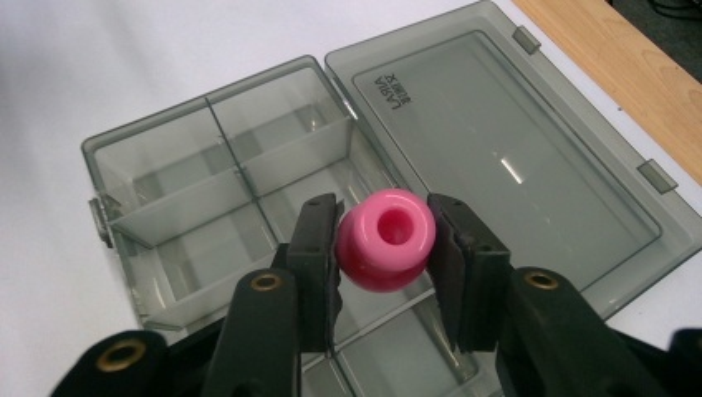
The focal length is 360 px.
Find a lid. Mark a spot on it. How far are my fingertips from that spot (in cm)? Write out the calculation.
Where the fingertips would meet: at (378, 219), depth ≈ 11.2 cm
Lid: at (494, 136), depth ≈ 23.8 cm
Forward = object depth - fingertip depth = 23.8 - 11.2 = 12.6 cm
Right of the fingertips ≈ 8.6 cm
Down from the fingertips ≈ -4.8 cm
Distance = √(forward² + right² + down²) = √(12.6² + 8.6² + (-4.8)²) = 16.0 cm
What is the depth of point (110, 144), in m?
0.184
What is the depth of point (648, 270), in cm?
20.7
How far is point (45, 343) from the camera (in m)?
0.181
